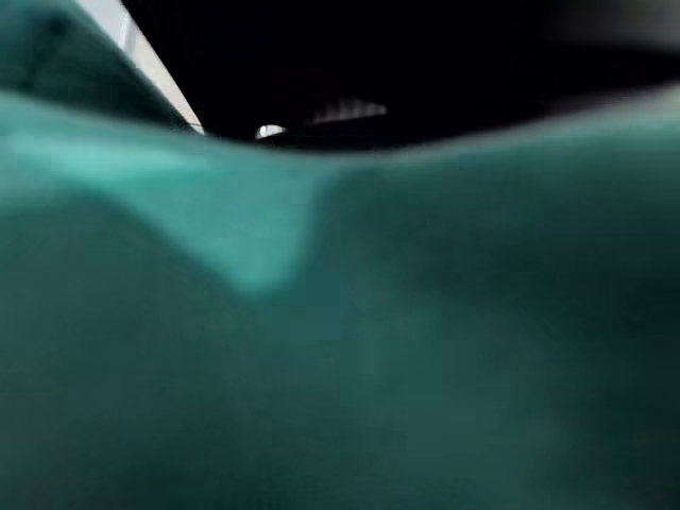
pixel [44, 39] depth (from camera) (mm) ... 82
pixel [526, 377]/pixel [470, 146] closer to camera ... pixel [526, 377]
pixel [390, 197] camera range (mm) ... 68
